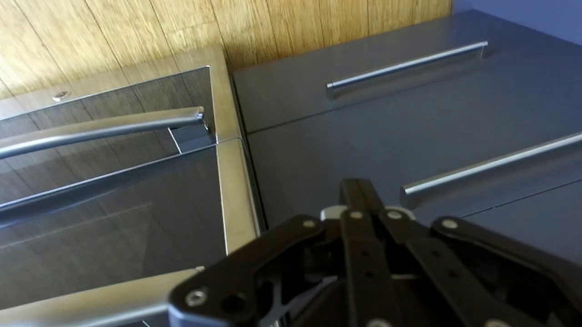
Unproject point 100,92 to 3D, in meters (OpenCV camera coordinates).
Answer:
(-0.424, -0.159, 0.739)

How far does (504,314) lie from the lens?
2.84 inches

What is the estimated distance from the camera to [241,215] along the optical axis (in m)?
0.34

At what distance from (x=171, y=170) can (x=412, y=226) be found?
1.400 ft

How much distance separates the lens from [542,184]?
1.262 feet

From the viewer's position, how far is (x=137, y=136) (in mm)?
560

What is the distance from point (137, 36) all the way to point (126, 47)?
0.132ft

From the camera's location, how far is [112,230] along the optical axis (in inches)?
16.33

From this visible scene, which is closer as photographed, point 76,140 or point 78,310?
point 78,310

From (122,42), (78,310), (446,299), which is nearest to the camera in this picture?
(446,299)

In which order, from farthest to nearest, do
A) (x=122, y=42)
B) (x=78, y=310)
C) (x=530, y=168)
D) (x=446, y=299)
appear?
(x=122, y=42)
(x=530, y=168)
(x=78, y=310)
(x=446, y=299)

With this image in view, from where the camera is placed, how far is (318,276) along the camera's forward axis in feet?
0.41

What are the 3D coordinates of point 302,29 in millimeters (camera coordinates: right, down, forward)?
(25, -344, 852)

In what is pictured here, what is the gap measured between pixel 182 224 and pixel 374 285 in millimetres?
356

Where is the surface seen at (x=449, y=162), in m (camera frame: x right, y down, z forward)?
(0.209, -0.003, 0.443)

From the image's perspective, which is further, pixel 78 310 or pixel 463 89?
pixel 463 89

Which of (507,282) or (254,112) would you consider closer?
(507,282)

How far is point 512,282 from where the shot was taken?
0.334 feet

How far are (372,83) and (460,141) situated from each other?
24.6cm

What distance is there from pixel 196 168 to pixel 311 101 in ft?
0.93

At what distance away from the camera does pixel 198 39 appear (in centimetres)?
81.1

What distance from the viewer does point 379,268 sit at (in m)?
0.09

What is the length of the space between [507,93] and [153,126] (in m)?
0.56
